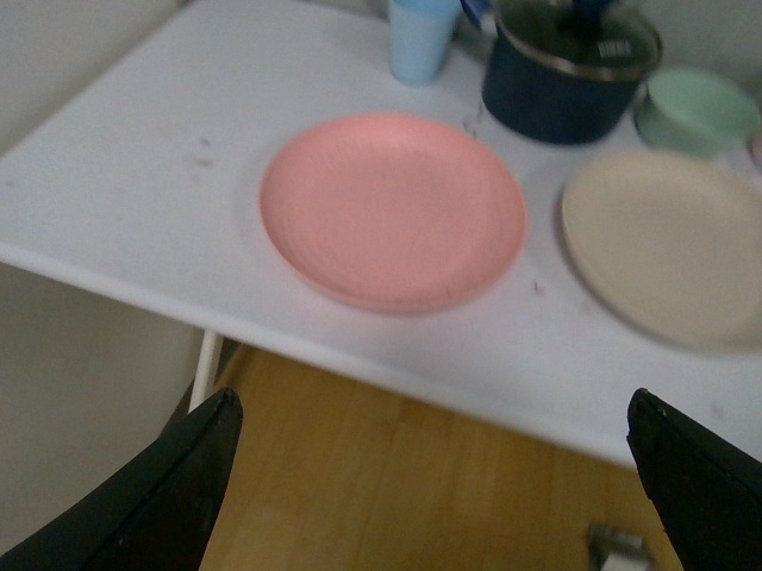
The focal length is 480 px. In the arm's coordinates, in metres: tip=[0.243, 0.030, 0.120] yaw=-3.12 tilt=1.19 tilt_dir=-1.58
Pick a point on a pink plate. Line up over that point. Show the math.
Pink plate: at (393, 208)
Where the gripper would land: (355, 561)
Error right in the picture ≈ 0.020 m
Error up in the picture ≈ 0.281 m
Picture right, in the arm's axes = (cos(yaw), sin(yaw)) = (cos(-3.12), sin(-3.12)) = (-1.000, -0.022)
Picture up, in the arm's axes = (-sin(yaw), cos(yaw)) = (0.022, -1.000)
Move = error right × picture right + error up × picture up = 0.020 × (-1.000, -0.022) + 0.281 × (0.022, -1.000) = (-0.014, -0.281) m
Goal = tip + move = (0.243, 0.030) + (-0.014, -0.281) = (0.229, -0.251) m
Length of the move = √((-0.014)² + (-0.281)²) = 0.281 m
Lined up already (within 0.02 m)? 0.281 ≥ 0.02, so no
